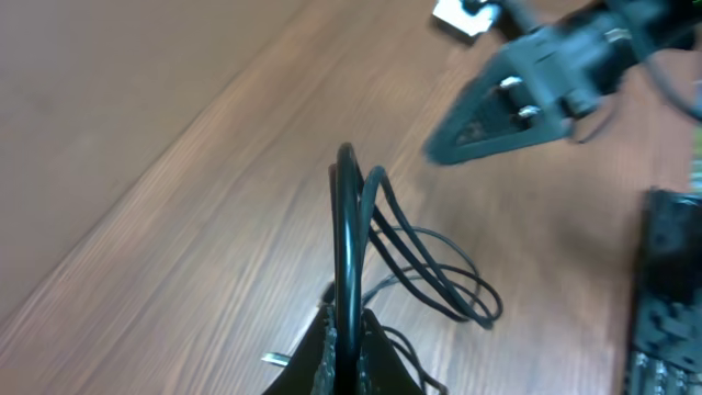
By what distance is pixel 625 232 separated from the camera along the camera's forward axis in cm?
51.2

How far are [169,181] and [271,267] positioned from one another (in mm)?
248

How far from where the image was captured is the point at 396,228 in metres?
0.534

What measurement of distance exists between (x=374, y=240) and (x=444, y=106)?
298mm

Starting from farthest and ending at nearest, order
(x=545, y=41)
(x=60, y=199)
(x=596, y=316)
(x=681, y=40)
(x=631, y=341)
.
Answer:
1. (x=60, y=199)
2. (x=596, y=316)
3. (x=631, y=341)
4. (x=681, y=40)
5. (x=545, y=41)

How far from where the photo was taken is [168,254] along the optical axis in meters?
0.532

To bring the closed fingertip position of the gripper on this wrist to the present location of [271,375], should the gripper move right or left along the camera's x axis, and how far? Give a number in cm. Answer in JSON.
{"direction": "left", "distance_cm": 9.9}

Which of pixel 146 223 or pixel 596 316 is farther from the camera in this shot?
pixel 146 223

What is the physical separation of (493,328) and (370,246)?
194 mm

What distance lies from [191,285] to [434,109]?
0.500 meters

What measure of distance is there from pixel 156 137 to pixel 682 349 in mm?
793

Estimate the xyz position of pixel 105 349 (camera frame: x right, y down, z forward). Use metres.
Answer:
(-0.325, 0.199, 0.465)

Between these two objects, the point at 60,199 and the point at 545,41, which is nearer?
the point at 545,41

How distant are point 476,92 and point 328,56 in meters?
0.577

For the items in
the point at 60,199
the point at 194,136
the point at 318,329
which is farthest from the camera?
the point at 194,136

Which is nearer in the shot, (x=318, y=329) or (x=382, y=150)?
(x=318, y=329)

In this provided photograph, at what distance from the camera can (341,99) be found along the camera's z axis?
0.678 m

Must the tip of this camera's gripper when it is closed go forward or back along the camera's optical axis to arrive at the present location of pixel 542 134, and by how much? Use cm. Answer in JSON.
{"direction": "forward", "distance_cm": 12.6}

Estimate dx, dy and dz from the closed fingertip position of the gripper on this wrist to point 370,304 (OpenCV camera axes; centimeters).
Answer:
(2.5, 10.9, 38.3)

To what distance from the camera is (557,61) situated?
0.220m

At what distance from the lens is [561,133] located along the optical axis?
0.216 m

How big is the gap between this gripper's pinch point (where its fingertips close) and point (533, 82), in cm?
19.5

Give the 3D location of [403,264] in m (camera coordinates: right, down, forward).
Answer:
(0.072, 0.094, 0.504)

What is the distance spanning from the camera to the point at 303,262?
0.514 metres

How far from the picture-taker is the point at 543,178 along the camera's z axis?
56.5cm

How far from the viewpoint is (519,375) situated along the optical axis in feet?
1.399

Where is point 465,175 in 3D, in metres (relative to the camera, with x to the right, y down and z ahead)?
(0.183, -0.038, 0.576)
